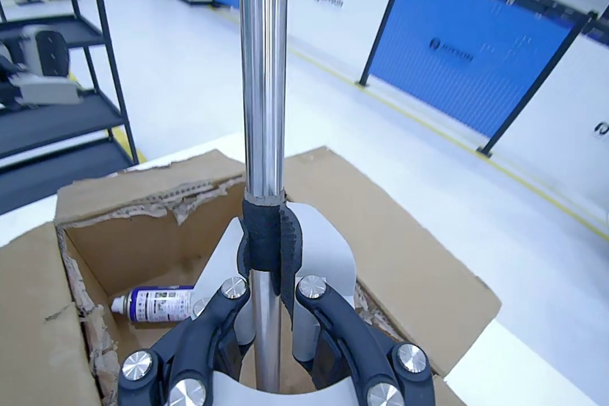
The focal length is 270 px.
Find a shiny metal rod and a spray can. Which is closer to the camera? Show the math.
Shiny metal rod: pixel (262, 64), depth ≈ 9.1 cm
Spray can: pixel (156, 303), depth ≈ 33.1 cm
Comparison: 9.1 < 33.1
Closer: shiny metal rod
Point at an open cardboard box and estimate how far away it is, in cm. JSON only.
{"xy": [16, 275], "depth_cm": 22.0}
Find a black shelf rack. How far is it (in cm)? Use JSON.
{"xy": [32, 113], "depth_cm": 109.3}
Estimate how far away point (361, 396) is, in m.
0.06
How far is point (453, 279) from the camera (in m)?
0.29
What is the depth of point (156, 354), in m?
0.07
